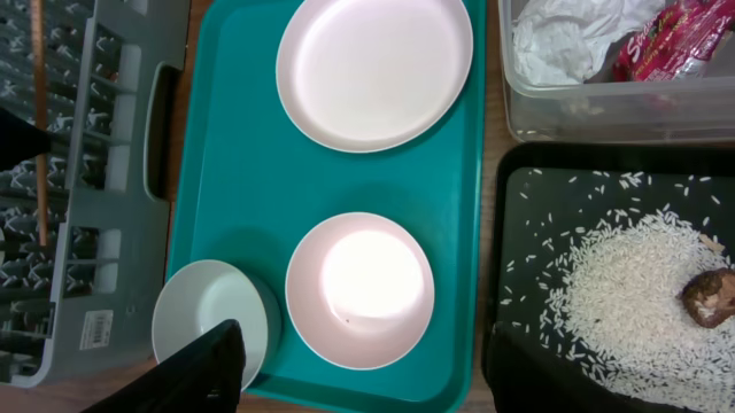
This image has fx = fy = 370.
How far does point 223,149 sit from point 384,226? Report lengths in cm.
They're about 20.2 centimeters apart.
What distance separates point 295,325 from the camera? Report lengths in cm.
About 30.0 centimeters from the camera.
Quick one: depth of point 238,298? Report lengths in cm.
Roughly 36.3 centimeters.
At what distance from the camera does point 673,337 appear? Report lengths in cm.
26.3 centimeters or so.
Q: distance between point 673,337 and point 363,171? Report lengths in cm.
~26.9 centimeters
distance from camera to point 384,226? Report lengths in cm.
31.5 centimeters.
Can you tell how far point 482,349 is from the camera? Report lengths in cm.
Looks like 29.6 centimeters.
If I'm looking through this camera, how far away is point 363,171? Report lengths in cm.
Estimated at 34.9 centimeters.
